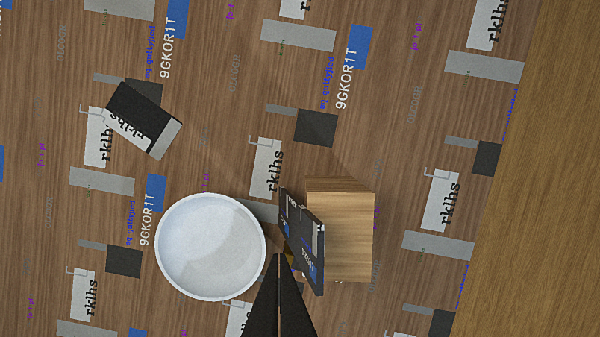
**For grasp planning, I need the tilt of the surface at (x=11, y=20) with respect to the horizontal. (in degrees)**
~0 degrees

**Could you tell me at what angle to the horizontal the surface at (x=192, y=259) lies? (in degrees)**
~2 degrees

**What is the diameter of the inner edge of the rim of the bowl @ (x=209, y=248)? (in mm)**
~116 mm

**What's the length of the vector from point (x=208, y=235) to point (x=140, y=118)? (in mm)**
~159 mm

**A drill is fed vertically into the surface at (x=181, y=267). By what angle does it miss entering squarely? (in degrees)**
~47 degrees

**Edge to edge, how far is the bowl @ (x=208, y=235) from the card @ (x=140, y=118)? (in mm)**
~59 mm

